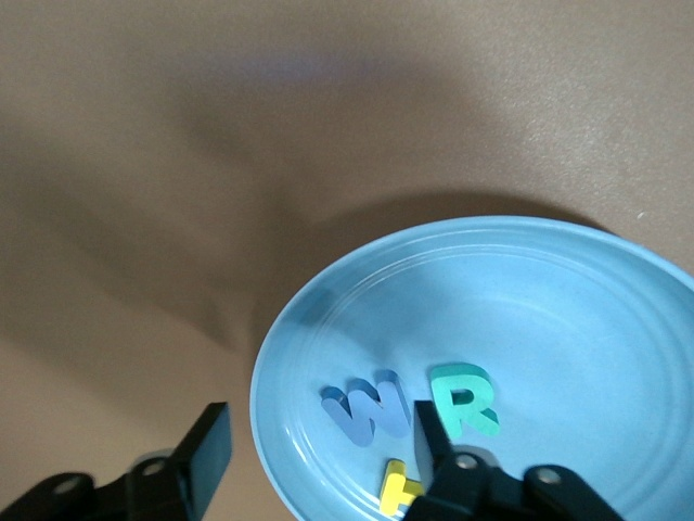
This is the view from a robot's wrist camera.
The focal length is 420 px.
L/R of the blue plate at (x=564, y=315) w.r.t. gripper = right
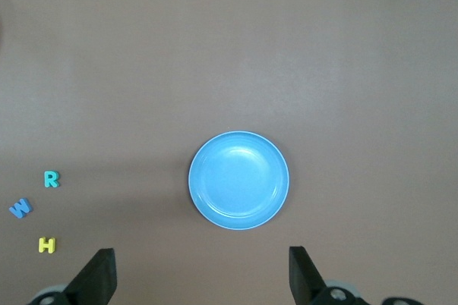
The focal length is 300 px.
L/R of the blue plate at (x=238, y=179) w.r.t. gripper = right
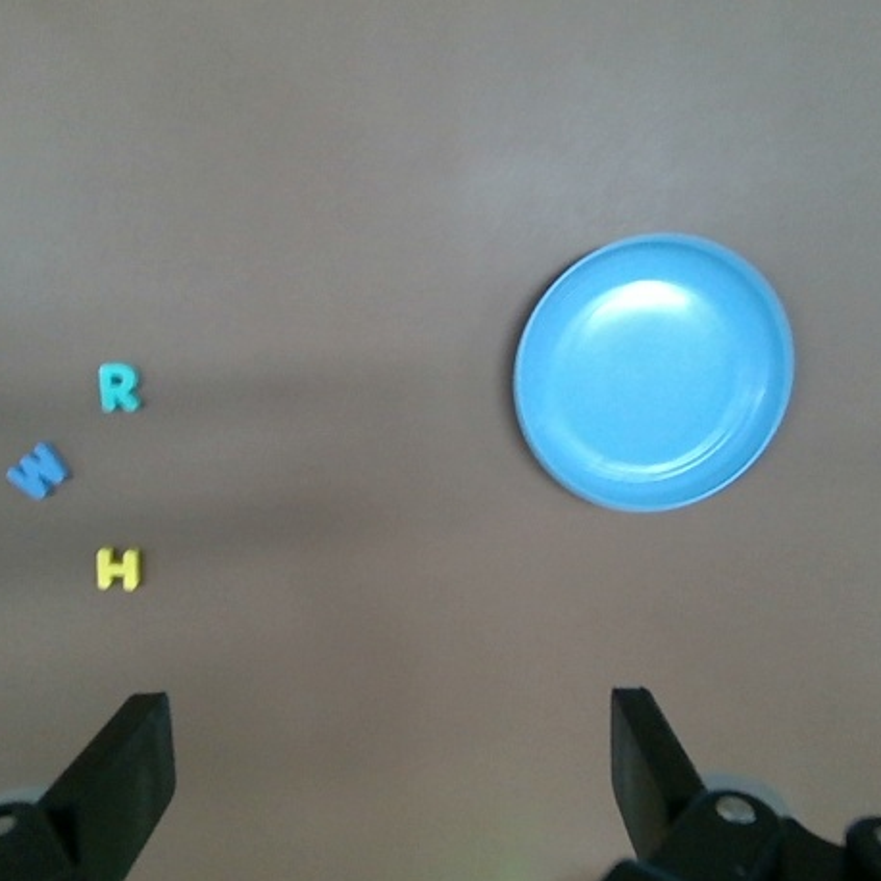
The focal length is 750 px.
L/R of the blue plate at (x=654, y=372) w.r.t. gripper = right
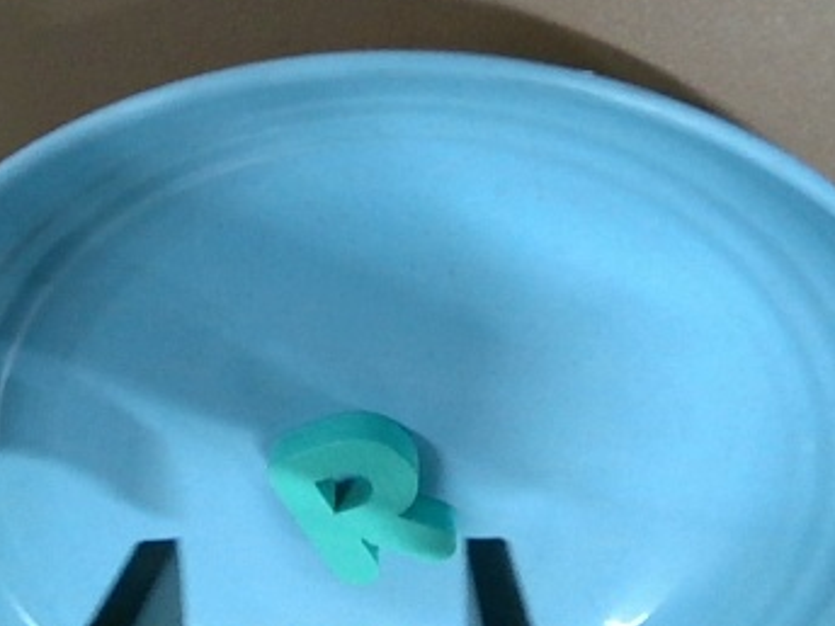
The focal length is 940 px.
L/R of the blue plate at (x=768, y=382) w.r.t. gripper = right
